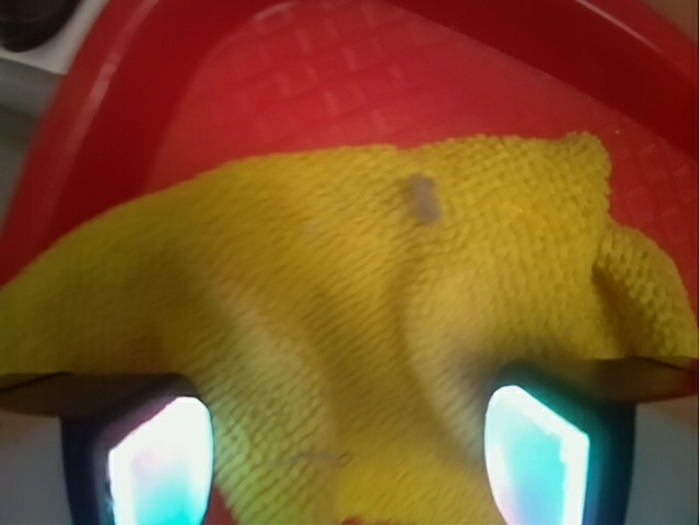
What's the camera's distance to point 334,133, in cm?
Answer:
10.2 cm
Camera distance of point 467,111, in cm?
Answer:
10.2 cm
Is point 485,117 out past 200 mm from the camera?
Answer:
no
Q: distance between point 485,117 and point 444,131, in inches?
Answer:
0.5 in
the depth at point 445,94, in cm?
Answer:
10.2 cm
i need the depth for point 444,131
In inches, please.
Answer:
4.0 in
